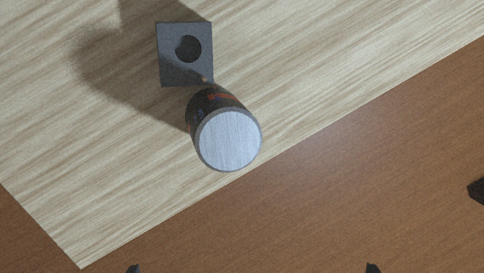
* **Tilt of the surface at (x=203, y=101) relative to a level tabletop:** 90 degrees
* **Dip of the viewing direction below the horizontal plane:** 67 degrees
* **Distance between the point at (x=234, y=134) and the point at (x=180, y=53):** 12.7 cm
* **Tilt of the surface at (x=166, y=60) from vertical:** 90 degrees
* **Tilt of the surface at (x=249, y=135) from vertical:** 90 degrees
